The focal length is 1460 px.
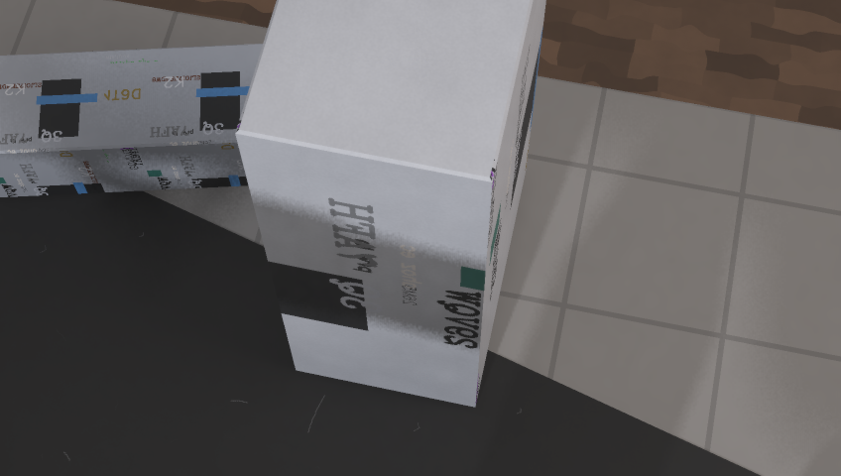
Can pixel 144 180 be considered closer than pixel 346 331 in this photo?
No

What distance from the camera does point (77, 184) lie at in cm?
53.5

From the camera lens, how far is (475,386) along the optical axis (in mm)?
485

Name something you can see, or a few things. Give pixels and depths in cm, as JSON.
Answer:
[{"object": "box", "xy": [391, 180], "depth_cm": 36.2}]

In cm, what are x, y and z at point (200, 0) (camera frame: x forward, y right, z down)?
(165.4, -24.8, -26.8)

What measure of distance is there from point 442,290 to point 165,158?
14.7 cm

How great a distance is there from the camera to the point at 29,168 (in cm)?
52.1

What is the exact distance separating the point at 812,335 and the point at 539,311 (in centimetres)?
9.6

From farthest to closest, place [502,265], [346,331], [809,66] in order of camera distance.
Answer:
[809,66] > [502,265] > [346,331]

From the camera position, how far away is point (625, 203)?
538 millimetres

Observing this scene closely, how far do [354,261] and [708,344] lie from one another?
0.161 m

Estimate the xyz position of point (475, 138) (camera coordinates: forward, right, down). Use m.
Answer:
(0.355, 0.013, -0.024)

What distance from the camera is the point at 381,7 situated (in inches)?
14.60

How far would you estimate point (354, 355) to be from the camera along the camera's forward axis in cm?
48.4

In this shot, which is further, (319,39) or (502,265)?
(502,265)

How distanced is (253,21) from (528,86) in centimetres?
124.3

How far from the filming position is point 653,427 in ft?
1.646

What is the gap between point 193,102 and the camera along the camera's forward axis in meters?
0.518
